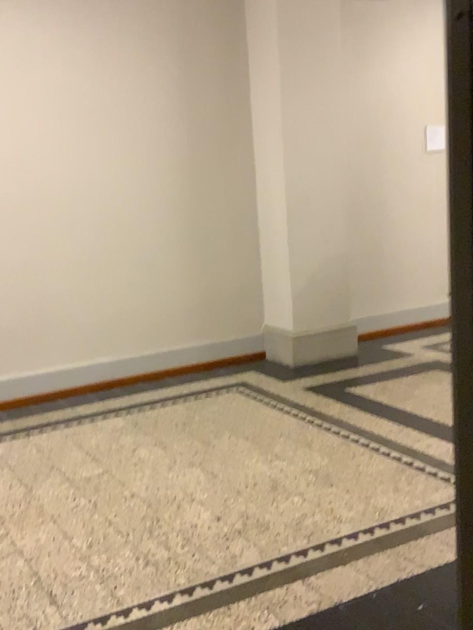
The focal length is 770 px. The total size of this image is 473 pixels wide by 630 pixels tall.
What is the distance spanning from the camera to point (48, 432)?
4518mm

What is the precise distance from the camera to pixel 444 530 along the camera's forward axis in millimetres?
3103

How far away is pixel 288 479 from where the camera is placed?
3658 mm

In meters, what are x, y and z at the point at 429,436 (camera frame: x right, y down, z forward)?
(1.02, 0.64, 4.17)

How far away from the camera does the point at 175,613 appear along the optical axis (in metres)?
2.57

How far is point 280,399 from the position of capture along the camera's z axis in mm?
4902

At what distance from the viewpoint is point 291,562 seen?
2881 mm

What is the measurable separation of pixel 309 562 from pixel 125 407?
2.31m

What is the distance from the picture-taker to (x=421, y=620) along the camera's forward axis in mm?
2487

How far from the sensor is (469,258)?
5.26 feet

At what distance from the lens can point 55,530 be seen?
10.6ft

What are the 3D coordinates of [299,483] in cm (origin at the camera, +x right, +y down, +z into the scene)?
(29, 78, 361)

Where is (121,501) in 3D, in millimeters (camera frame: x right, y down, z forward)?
(-522, 842, 3490)
